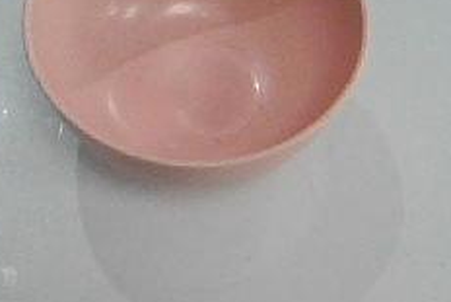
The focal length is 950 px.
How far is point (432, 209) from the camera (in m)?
0.404
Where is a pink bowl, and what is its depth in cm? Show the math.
Pixel: (195, 18)
Opposite edges: (26, 27), (364, 27)
Size in pixels = 364 - 26 = 338 px
Real size: about 13.5 cm
Distance from the camera = focal length * real size / size in pixels = 950 * 13.5 / 338 = 37.9 cm
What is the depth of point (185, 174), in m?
0.352
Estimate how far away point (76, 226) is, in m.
0.399
